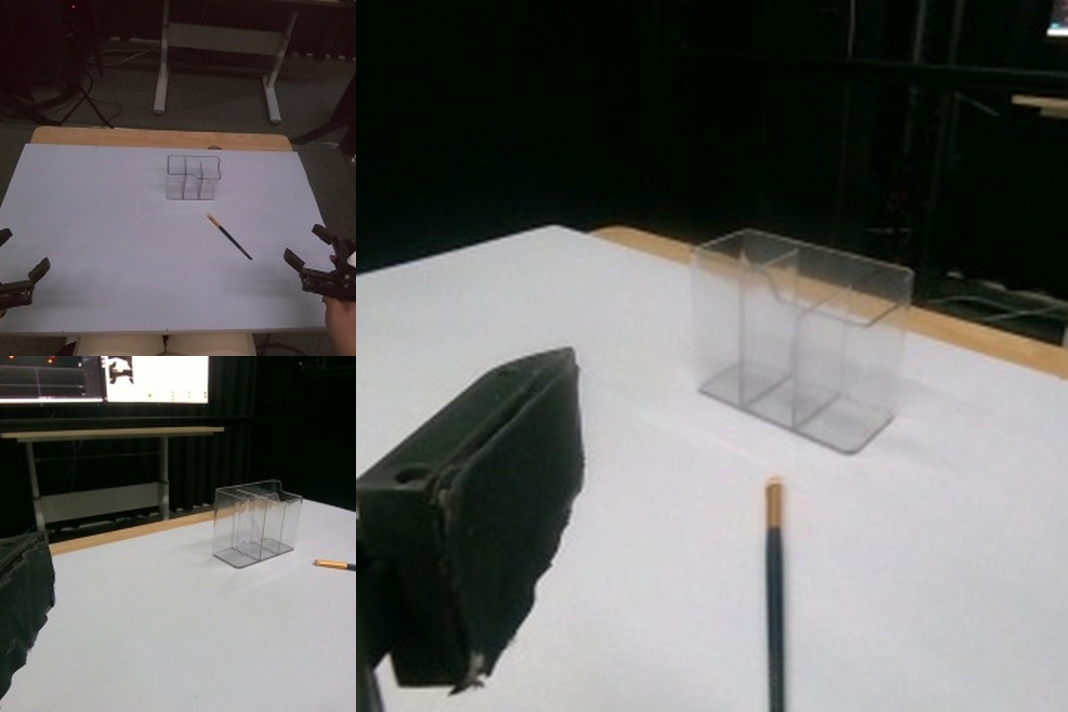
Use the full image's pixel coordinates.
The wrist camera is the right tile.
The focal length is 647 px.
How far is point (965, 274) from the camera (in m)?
2.312
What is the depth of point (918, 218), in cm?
205.9
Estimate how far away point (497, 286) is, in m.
0.604
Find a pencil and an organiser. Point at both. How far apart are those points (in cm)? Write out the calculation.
Pencil: pixel (772, 594), depth ≈ 29.0 cm
Organiser: pixel (802, 333), depth ≈ 37.3 cm
Offset in the image plane ≈ 12.1 cm
Depth offset = 37.3 - 29.0 = 8.3 cm
Straight-line distance = √(offset in the image plane² + depth offset²) = √(12.1² + 8.3²) = 14.7 cm
